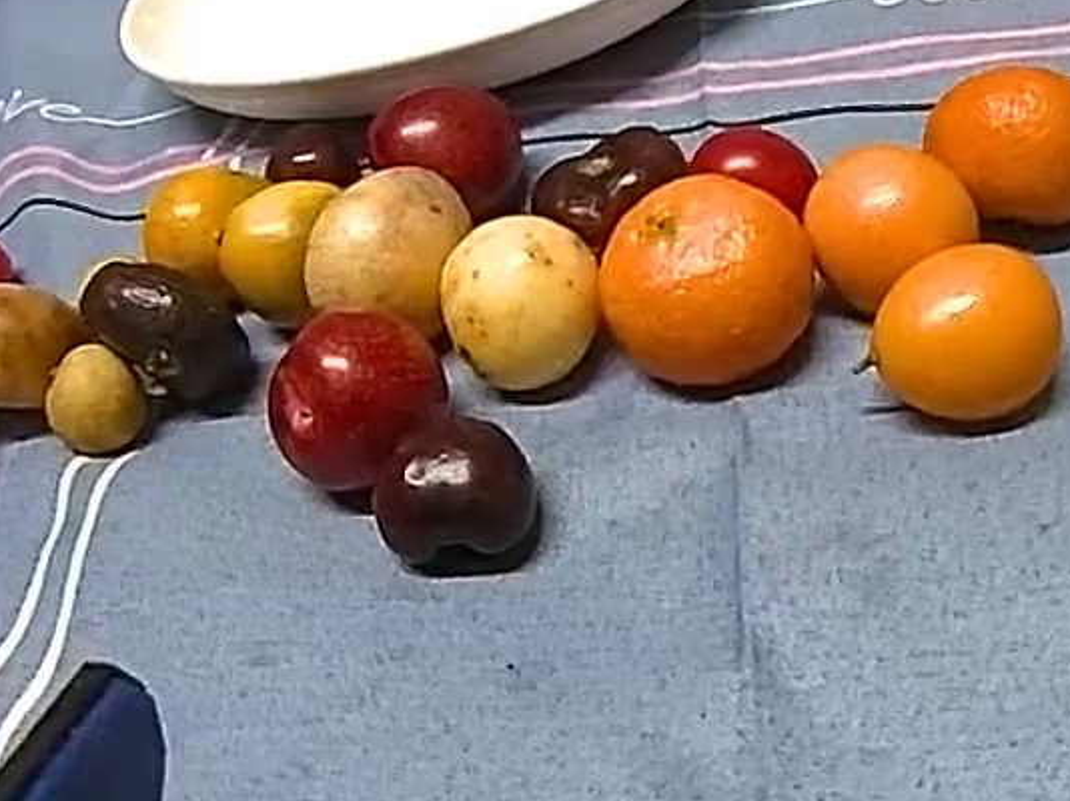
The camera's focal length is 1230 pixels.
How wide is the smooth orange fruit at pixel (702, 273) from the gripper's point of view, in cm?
4.5

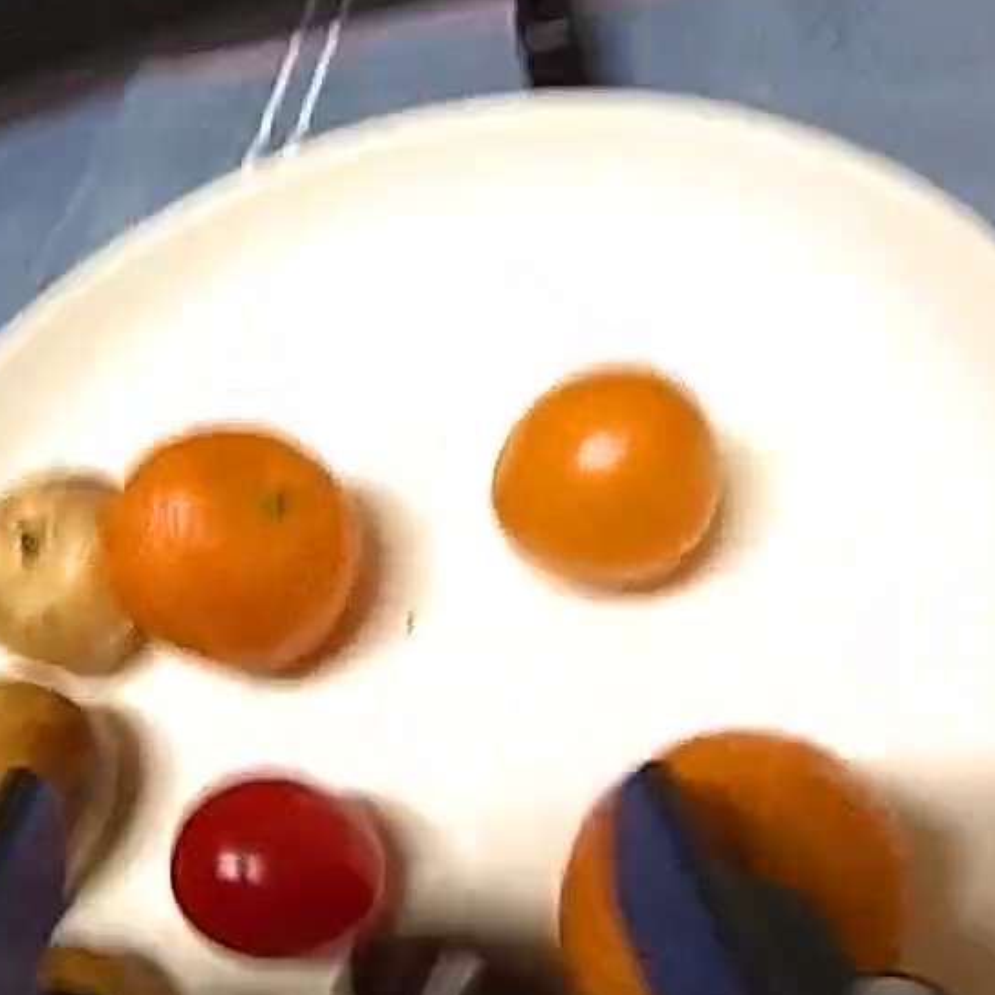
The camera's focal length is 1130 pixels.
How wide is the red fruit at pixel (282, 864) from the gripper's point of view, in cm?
3.2

